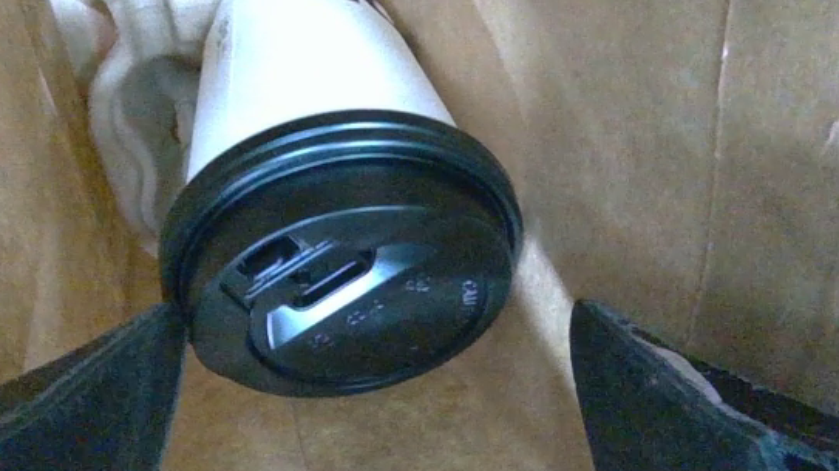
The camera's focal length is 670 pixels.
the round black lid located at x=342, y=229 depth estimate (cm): 13.1
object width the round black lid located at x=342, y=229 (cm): 7.9
